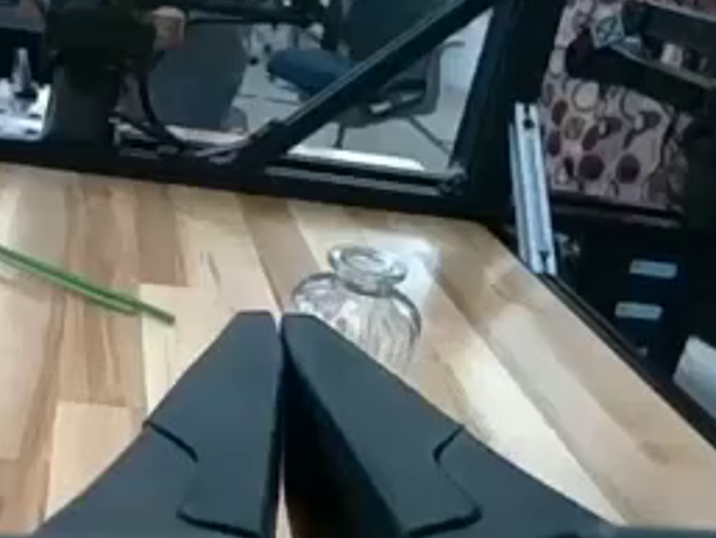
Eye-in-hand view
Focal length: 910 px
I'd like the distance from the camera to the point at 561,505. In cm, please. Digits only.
6.7

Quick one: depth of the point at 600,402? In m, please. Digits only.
0.561

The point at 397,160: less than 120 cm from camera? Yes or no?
yes

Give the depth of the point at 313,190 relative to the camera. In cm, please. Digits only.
78.5

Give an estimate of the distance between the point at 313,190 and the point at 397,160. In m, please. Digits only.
0.133

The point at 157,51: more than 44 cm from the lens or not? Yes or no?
yes

